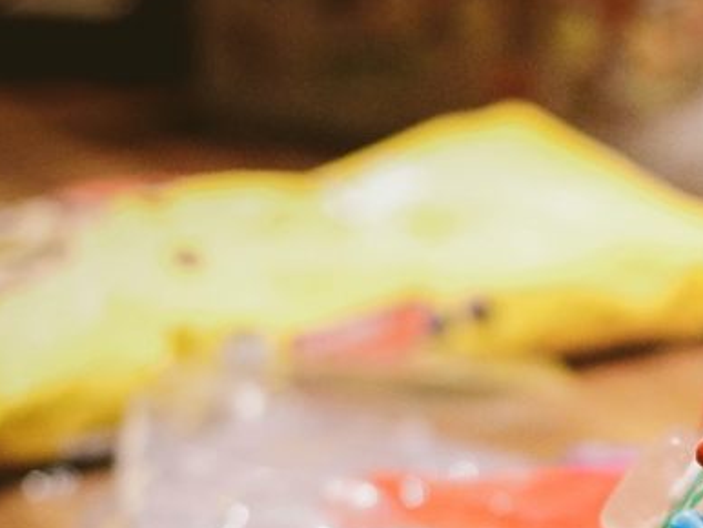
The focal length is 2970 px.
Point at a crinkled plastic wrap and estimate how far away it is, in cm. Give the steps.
Pixel: (319, 501)
Endpoints: (97, 505), (600, 505)
Size in the image = 600 - 97 = 503 px
Physical size ~ 11.2 cm
Distance from the camera = focal length * physical size / size in the image = 2970 * 11.2 / 503 = 66.1 cm
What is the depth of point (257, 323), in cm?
74.3
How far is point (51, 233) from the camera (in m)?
0.770
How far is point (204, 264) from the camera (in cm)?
76.6
